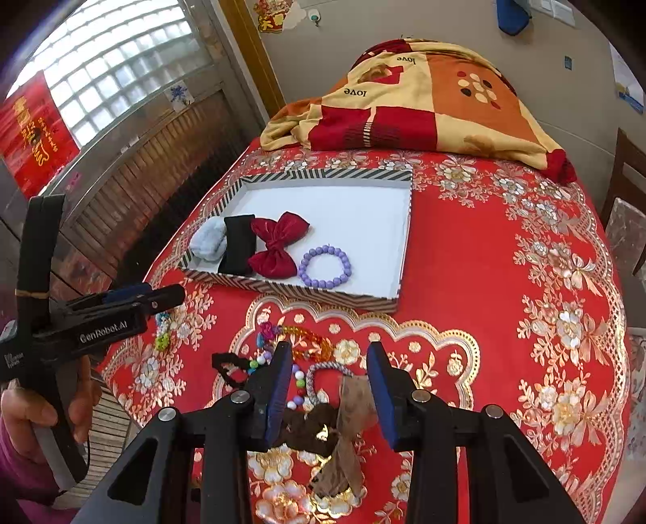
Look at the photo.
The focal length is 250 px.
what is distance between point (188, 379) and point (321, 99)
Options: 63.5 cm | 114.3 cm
63.5 cm

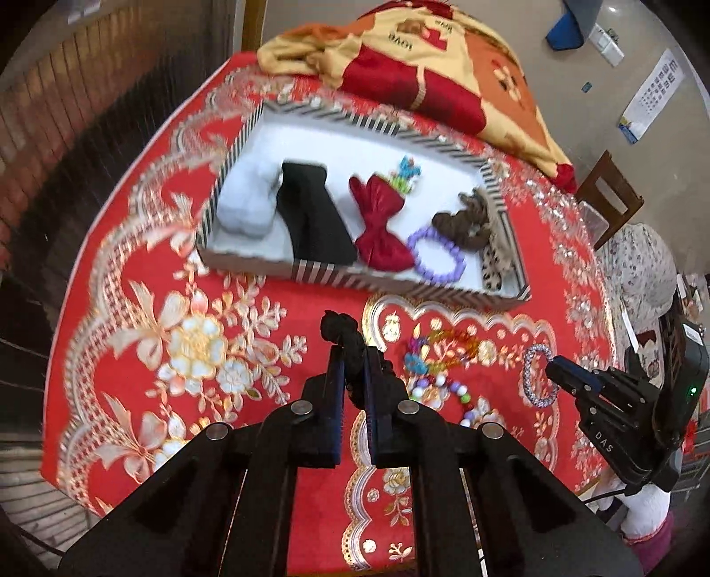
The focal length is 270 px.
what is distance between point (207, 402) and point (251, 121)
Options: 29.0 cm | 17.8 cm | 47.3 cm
29.0 cm

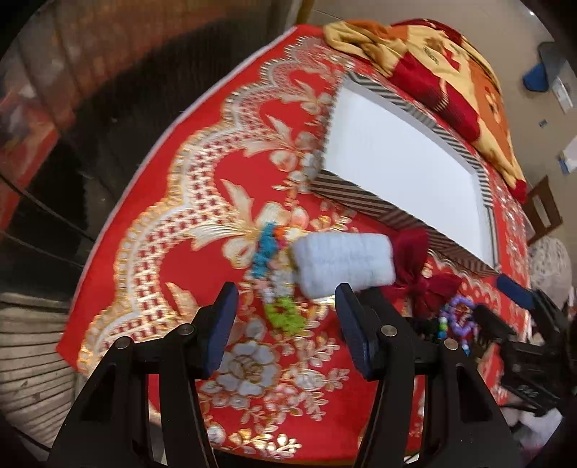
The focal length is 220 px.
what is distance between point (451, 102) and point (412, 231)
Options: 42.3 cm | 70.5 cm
42.3 cm

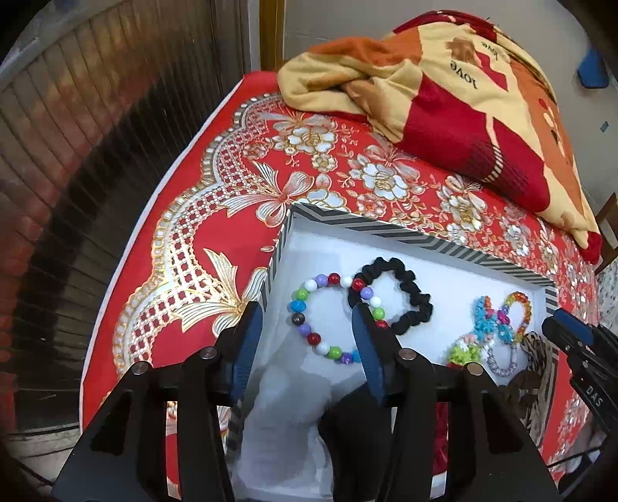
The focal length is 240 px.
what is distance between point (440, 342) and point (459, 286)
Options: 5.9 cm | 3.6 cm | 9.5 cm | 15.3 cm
5.9 cm

